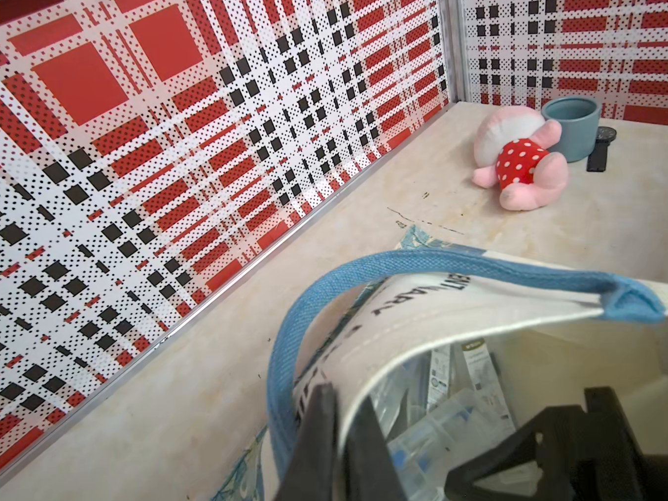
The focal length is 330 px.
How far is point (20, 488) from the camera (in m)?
0.436
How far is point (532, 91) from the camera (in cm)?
71.6
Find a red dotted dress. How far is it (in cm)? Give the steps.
Location: (521, 154)
Opposite edges: (499, 155), (533, 173)
Size in the image = √((533 - 499)² + (173 - 155)²) = 38 px
Actual size ≈ 5.3 cm
Distance from the camera = focal length · actual size / size in the image = 330 · 5.3 / 38 = 46.0 cm
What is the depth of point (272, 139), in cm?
60.1
